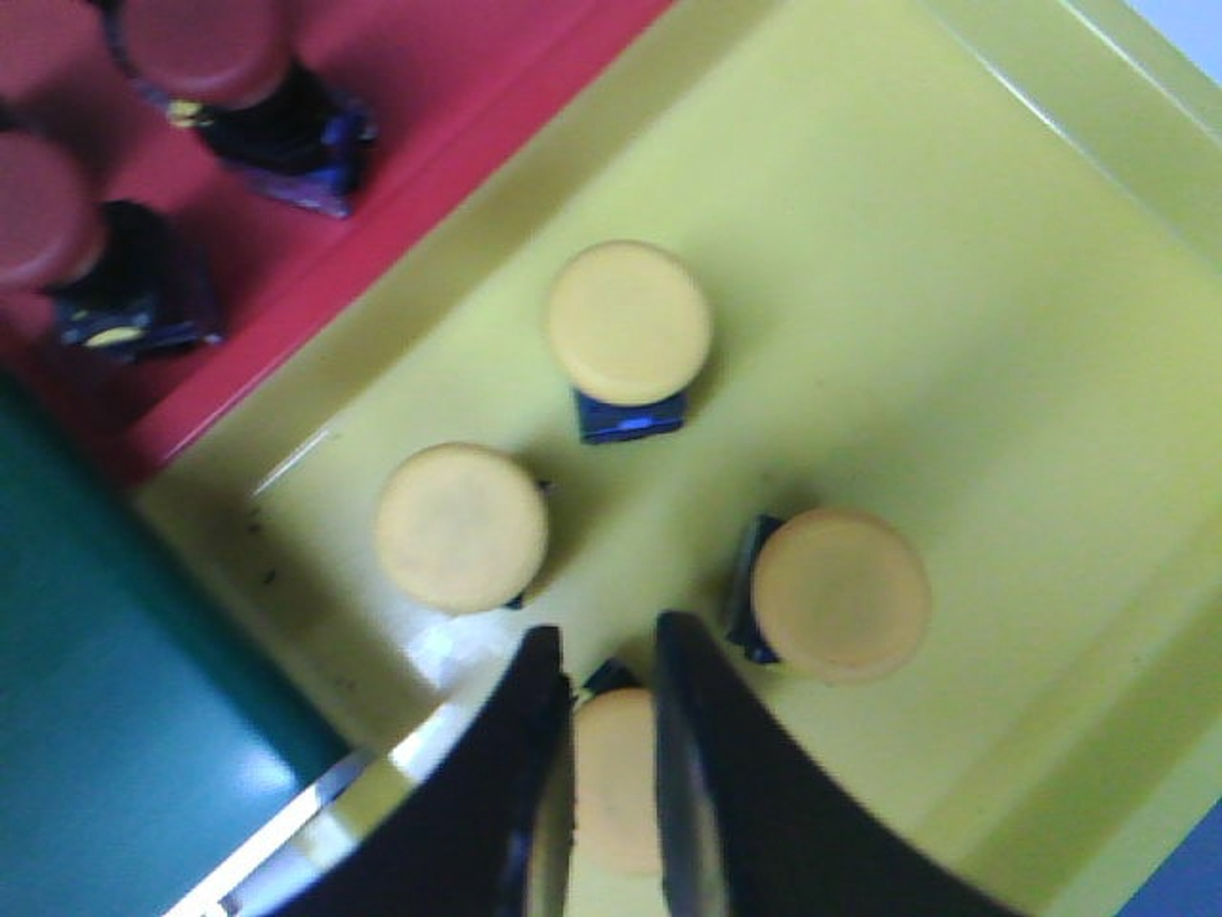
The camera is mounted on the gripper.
If the photo were cut along a vertical line running between the red button at 218,52 and the yellow button at 631,319, which piece would hold the red button at 218,52, the right or left one?
Answer:
Left.
Once the picture is given a quarter turn to the right, is the yellow button at 631,319 positioned lower or higher than the red button at 218,52?
Answer:
Lower.
If this photo were placed immediately to the right of another photo, would the yellow tray at 969,319 be closer to the join than to this photo's outer edge?
Answer:
No.
To move the yellow tray at 969,319 off the picture by the shortest route, should it be slid left or right?
Answer:
Right.
If the photo is trimmed a little at a time from the bottom, which of the red button at 218,52 or the yellow button at 631,319 gets cut off first?
Answer:
The yellow button.
